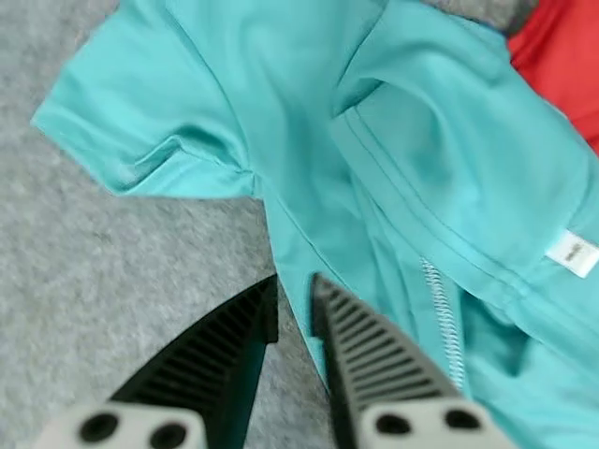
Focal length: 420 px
point (32,326) vs point (234,378) depth delta: 105 millimetres
the teal shirt @ (421,140) / point (164,29) distance: 135 millimetres
estimated depth of the teal shirt @ (421,140): 192 millimetres
camera-to-point (164,29) distance: 209 millimetres
3D distance between point (322,424) and point (279,203): 110 millimetres
